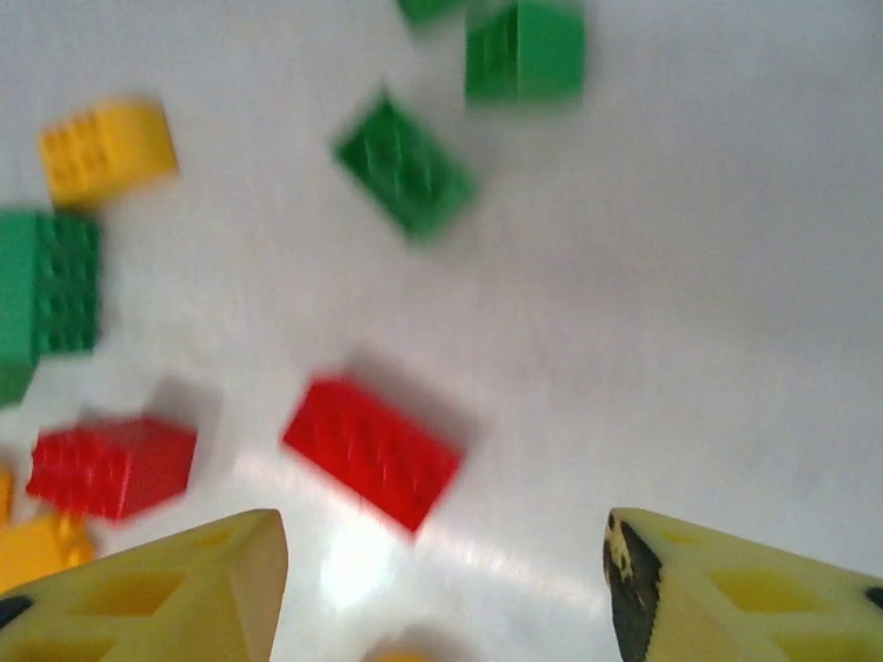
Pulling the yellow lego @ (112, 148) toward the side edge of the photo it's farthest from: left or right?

right

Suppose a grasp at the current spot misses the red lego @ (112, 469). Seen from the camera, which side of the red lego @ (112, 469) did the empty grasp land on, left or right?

right

